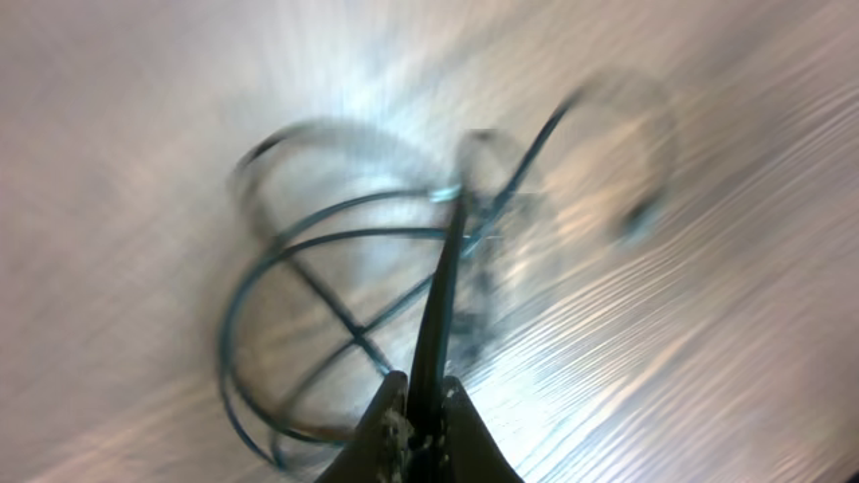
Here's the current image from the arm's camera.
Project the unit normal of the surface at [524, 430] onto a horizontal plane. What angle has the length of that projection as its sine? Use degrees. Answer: 0°
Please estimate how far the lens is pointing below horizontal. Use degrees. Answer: 78°
